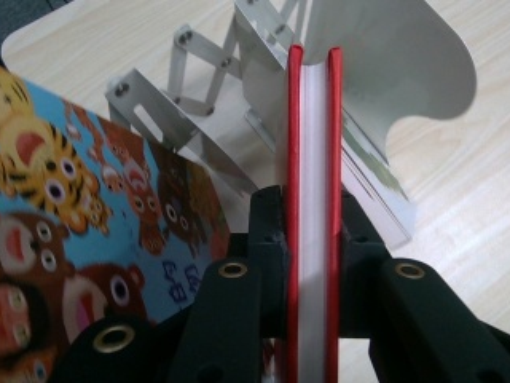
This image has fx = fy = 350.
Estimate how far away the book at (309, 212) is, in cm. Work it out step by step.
Actual size: about 1.3 cm
Edge pixels: (285, 212), (339, 213)
Apparent size = sqrt((339 - 285)^2 + (213 - 212)^2) = 54 px
Distance = focal length * actual size / apparent size = 350 * 1.3 / 54 = 8.4 cm
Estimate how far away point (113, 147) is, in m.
0.18
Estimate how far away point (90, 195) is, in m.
0.15
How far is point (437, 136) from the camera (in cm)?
36.1
